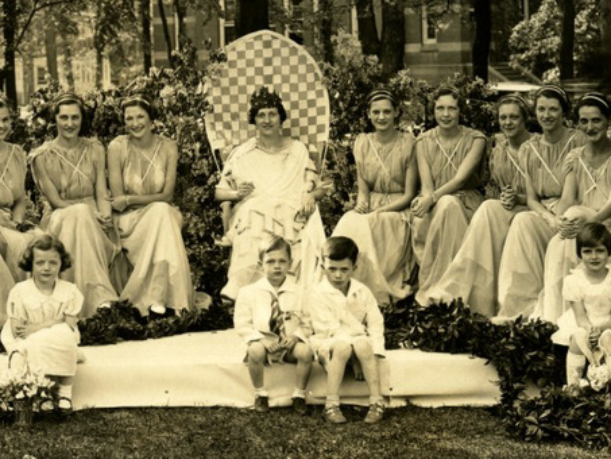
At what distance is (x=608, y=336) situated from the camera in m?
8.04

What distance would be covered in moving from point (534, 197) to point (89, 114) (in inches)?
127

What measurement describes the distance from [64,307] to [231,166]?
199 cm

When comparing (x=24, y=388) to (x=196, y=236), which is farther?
(x=196, y=236)

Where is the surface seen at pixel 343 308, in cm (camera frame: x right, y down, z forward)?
(20, 42, 829)

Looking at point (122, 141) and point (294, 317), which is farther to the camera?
point (122, 141)

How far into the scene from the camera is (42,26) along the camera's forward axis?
1069 inches

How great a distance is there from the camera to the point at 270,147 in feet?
32.9

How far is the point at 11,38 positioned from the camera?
795 inches

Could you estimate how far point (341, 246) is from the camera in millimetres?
8272

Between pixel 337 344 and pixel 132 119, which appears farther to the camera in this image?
pixel 132 119

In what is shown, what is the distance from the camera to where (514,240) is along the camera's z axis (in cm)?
925

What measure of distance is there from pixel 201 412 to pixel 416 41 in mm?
22156

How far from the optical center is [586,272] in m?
8.25

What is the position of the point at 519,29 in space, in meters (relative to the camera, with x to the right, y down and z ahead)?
(4.16, -3.89, 29.96)

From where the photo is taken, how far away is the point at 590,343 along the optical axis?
317 inches

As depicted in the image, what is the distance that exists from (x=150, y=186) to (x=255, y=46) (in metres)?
1.33

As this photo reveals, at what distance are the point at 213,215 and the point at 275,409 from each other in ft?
9.42

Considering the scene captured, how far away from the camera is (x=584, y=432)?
7.67 m

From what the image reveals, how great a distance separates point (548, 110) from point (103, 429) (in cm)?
349

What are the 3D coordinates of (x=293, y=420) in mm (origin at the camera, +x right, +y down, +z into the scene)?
(-64, 1004, 8094)
